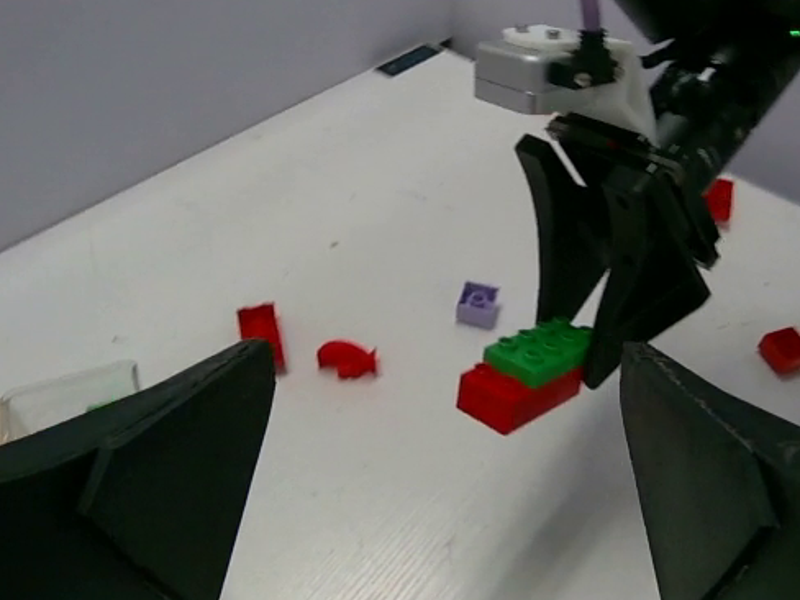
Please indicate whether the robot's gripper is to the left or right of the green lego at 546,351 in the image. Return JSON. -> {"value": "left"}
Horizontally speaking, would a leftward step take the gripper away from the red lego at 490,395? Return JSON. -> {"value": true}
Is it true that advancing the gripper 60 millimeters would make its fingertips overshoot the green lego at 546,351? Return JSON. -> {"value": false}
